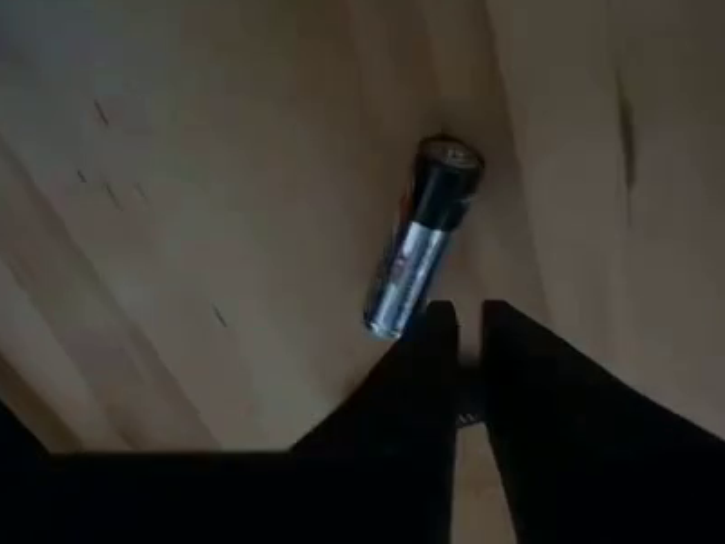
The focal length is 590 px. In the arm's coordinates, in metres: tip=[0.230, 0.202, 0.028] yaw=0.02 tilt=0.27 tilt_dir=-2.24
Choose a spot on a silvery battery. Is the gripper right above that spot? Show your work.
Silvery battery: pixel (420, 239)
Where the gripper would land: (481, 255)
Error right in the image ≈ -0.013 m
Error up in the image ≈ 0.007 m
Image right, in the arm's axes = (cos(yaw), sin(yaw)) = (cos(0.02), sin(0.02)) = (1.000, 0.020)
Image up, in the arm's axes = (-sin(yaw), cos(yaw)) = (-0.020, 1.000)
Move = error right * image right + error up * image up = -0.013 * (1.000, 0.020) + 0.007 * (-0.020, 1.000) = (-0.013, 0.007) m
New position = tip + move = (0.230, 0.202) + (-0.013, 0.007) = (0.217, 0.209) m
Distance to move = sqrt((-0.013)^2 + 0.007^2) = 0.015 m
Lined up (within 0.02 m)? 0.015 < 0.02, so yes
